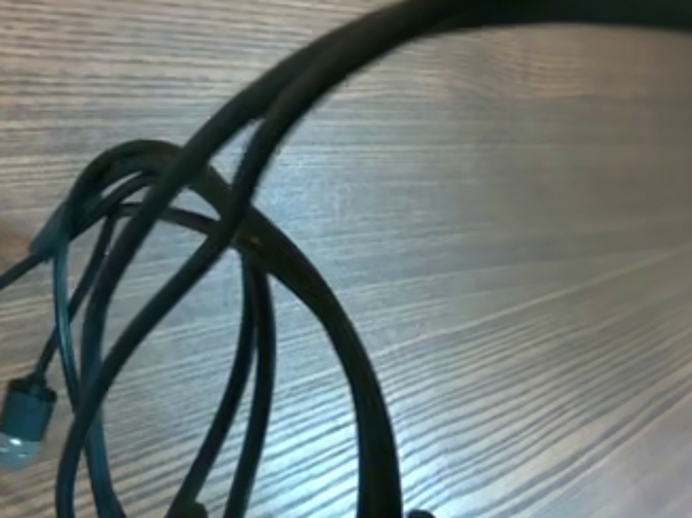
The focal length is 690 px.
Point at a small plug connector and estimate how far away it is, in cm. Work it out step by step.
Position in the image: (26, 406)
Endpoints: (12, 468), (35, 376)
Span in pixels = sqrt((35 - 12)**2 + (468 - 376)**2) = 95 px
Real span ~ 3.1 cm
Distance = focal length * real span / span in pixels = 690 * 3.1 / 95 = 22.5 cm
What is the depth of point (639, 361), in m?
0.530
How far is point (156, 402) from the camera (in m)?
0.256
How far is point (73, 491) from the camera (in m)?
0.228
